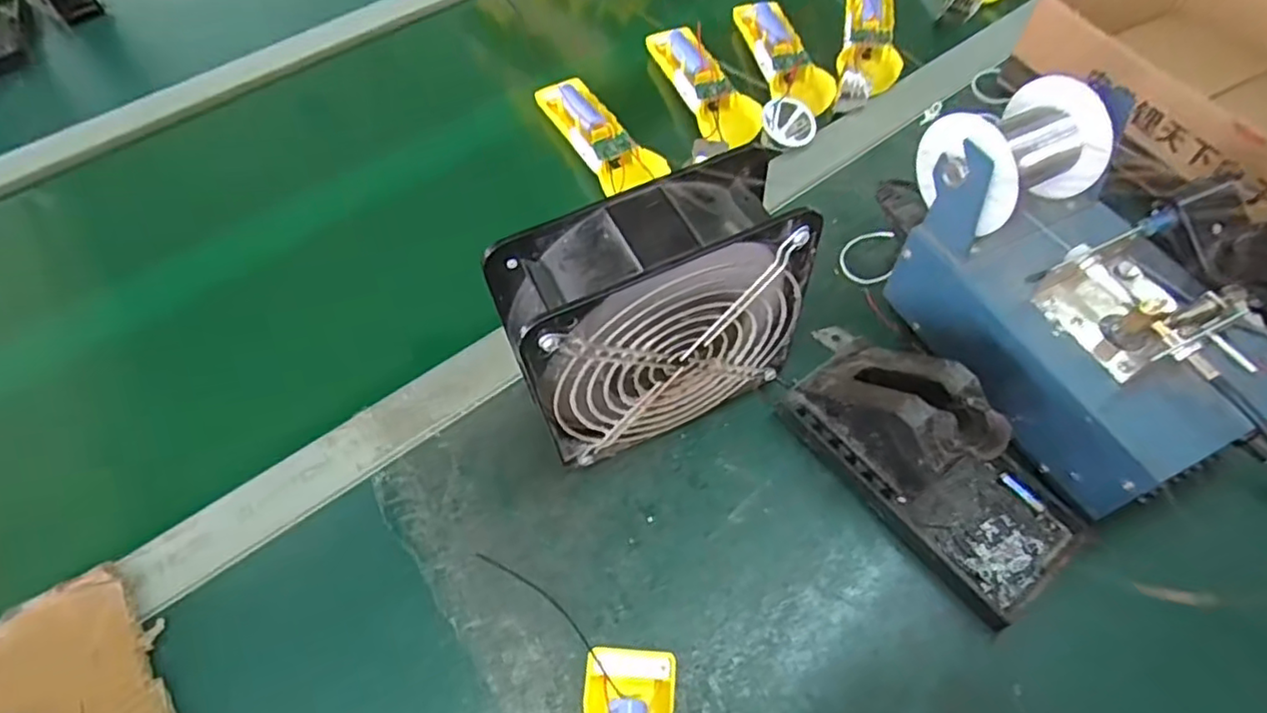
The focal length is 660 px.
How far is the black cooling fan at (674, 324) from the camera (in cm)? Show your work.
Edge pixels: (513, 352), (824, 221)
Actual size ~ 17.9 cm
Size in pixels = sqrt((824 - 513)**2 + (352 - 221)**2) = 337 px
Depth = focal length * actual size / size in pixels = 660 * 17.9 / 337 = 35.1 cm
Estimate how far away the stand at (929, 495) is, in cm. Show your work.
Edge pixels: (814, 332), (1057, 573)
Actual size ~ 18.4 cm
Size in pixels = sqrt((1057 - 814)**2 + (573 - 332)**2) = 342 px
Depth = focal length * actual size / size in pixels = 660 * 18.4 / 342 = 35.5 cm
